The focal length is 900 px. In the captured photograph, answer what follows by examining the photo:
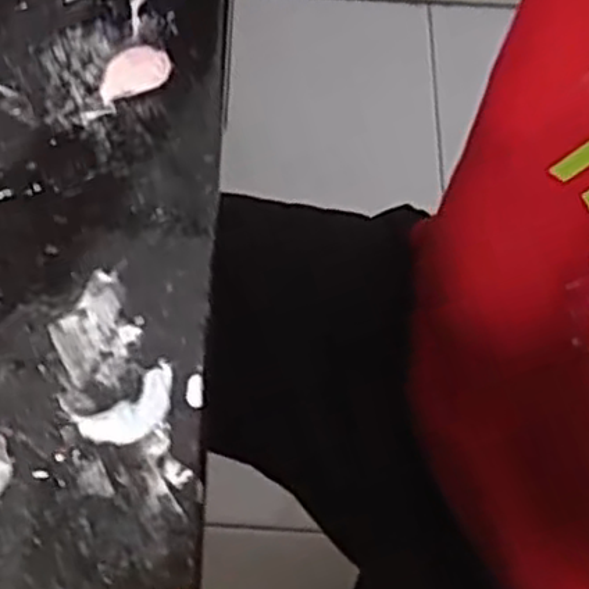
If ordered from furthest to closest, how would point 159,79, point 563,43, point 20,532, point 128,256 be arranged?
1. point 563,43
2. point 159,79
3. point 128,256
4. point 20,532

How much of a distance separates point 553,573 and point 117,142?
11.92 inches

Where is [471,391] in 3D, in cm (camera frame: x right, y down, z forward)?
(8.4, 4.7, 44.4)

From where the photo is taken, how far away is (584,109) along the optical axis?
1.132 ft

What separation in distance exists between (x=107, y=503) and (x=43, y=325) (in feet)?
0.154

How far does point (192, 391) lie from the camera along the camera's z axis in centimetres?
20.5

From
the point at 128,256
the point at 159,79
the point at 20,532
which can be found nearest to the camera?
the point at 20,532

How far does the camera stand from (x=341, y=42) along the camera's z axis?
1.336 m

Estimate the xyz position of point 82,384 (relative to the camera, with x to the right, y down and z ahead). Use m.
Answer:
(-0.049, 0.021, 0.203)

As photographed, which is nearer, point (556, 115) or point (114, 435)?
point (114, 435)

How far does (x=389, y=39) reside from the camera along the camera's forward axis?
1360 mm

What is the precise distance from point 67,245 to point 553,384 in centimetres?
24.2

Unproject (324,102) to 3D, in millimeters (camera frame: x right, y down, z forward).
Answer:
(39, -285, 1361)

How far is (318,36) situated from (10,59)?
111.8 cm

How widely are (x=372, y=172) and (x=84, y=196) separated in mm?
1199

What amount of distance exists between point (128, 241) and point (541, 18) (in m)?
0.192

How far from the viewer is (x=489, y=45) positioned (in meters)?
1.411

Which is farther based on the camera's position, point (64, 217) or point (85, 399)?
point (64, 217)

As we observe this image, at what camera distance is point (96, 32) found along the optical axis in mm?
255

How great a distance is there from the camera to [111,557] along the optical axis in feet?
0.604

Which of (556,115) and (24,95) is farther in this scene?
(556,115)

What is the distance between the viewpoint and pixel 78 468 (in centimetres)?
19.2

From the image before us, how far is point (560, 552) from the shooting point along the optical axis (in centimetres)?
41.2
